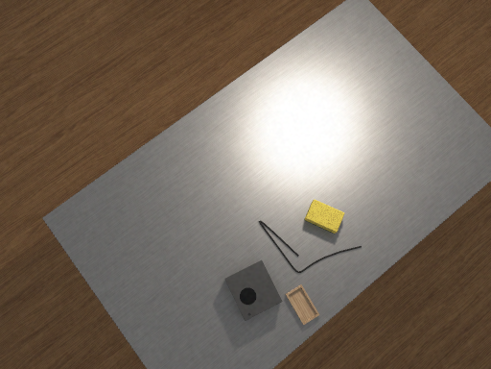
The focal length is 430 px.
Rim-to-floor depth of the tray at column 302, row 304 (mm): 8
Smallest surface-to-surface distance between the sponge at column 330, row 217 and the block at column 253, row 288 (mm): 161
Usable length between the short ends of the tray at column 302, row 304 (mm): 78
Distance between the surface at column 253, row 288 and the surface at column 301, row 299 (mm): 136
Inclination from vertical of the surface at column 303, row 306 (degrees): 90
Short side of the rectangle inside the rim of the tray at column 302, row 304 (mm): 39
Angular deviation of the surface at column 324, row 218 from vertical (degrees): 90
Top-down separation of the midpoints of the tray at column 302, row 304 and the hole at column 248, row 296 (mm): 143
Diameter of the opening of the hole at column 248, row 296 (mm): 42
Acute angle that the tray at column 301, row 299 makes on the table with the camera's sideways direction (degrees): 60
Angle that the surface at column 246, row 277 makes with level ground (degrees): 0
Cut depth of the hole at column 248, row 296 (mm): 39
